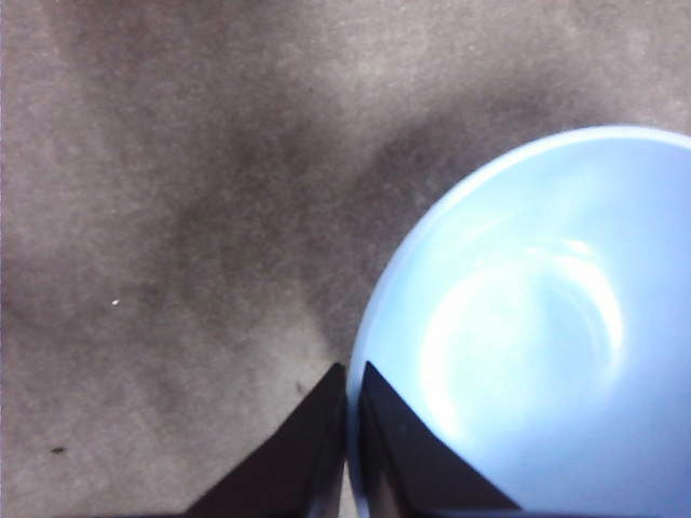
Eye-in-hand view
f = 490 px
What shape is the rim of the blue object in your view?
Its rim is curved, like part of a circle or oval.
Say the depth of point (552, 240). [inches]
6.2 inches.
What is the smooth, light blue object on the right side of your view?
A bowl
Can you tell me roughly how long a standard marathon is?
About 42 kilometres
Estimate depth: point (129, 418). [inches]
6.0 inches.
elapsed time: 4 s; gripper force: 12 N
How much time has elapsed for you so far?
So far, 4 seconds have elapsed.
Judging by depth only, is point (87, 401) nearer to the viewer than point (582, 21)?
Yes.
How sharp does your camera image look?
The image looks rather soft and slightly blurry.
